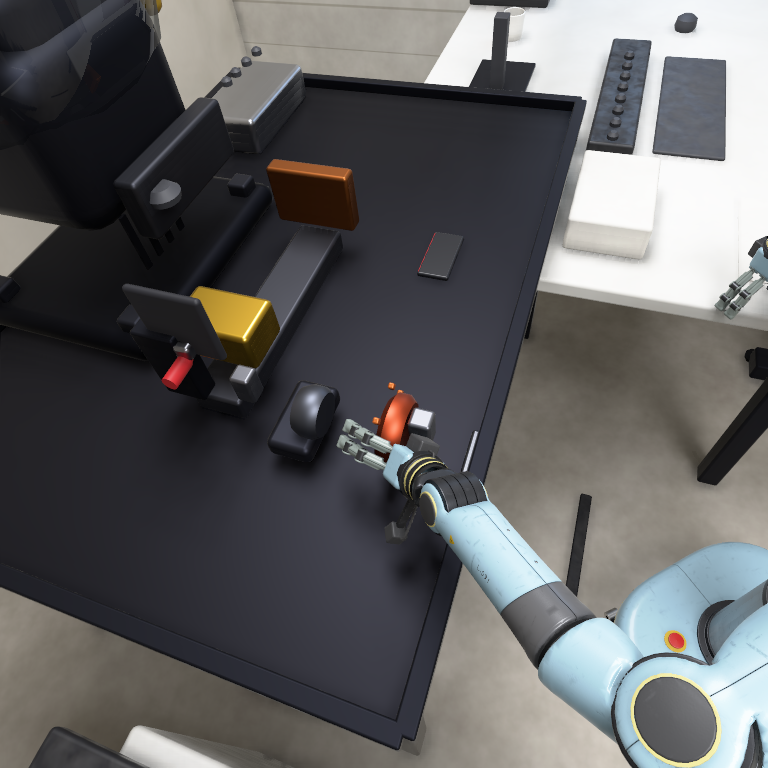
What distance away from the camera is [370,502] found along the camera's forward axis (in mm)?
897

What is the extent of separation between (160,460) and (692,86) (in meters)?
1.807

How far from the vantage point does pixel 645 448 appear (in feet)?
6.123

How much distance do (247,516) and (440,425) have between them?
1.162ft

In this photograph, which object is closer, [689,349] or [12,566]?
[12,566]

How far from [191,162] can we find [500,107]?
0.915 m

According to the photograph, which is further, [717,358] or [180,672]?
[717,358]

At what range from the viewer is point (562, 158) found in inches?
53.02

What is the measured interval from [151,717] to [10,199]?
134.1cm

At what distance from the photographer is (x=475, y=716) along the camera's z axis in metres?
1.458

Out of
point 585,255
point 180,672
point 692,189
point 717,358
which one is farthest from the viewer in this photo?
point 717,358

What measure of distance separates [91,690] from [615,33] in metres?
2.660

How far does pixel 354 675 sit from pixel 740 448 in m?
1.354

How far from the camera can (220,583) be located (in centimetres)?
84.0

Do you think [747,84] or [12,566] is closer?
[12,566]

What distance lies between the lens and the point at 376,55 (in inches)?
113.28

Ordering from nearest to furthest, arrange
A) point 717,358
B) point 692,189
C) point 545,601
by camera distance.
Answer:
point 545,601
point 692,189
point 717,358

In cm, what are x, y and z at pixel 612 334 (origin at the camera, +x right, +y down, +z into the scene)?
(88.1, -19.1, 216.1)

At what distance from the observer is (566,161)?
133.8 centimetres

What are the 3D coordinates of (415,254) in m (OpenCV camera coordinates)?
(0.069, -0.285, 1.234)

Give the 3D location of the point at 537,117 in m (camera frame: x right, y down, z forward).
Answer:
(0.415, -0.721, 1.516)

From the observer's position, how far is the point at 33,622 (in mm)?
1698

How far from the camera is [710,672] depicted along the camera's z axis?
409mm
